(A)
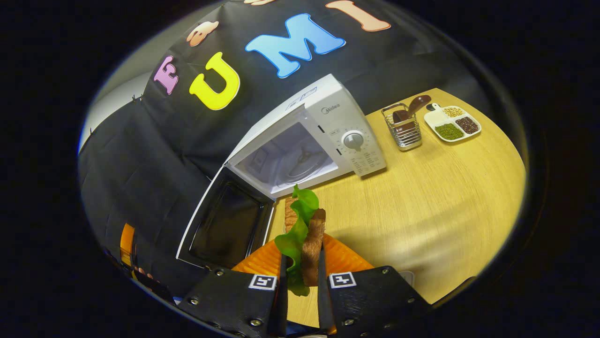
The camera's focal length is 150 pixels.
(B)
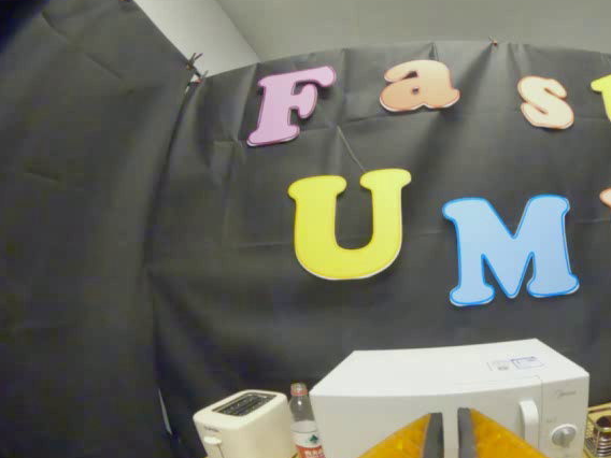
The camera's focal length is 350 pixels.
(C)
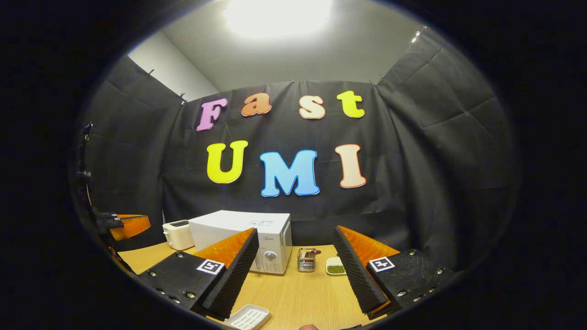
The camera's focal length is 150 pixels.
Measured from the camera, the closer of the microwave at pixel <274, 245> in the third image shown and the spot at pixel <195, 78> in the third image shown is the microwave at pixel <274, 245> in the third image shown.
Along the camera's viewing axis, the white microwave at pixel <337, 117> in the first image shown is 25.2 centimetres out.
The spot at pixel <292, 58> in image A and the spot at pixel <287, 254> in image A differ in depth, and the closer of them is the spot at pixel <287, 254> in image A.
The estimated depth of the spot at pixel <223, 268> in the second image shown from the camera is 99.5 centimetres.
